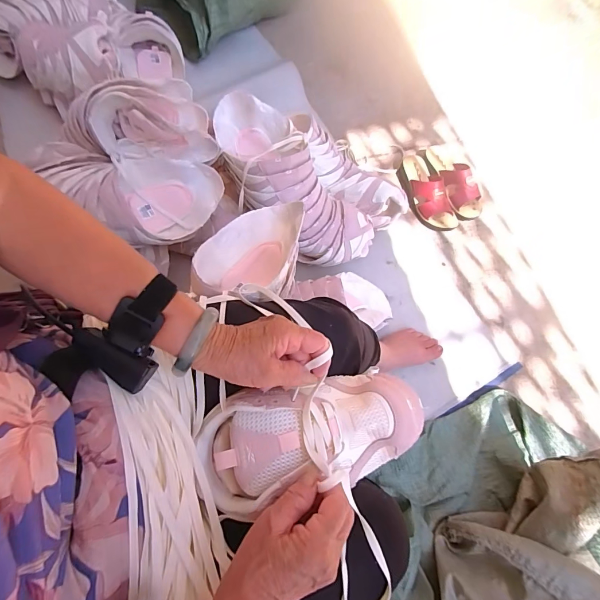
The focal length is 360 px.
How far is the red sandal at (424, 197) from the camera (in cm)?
91.8
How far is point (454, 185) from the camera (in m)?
0.904
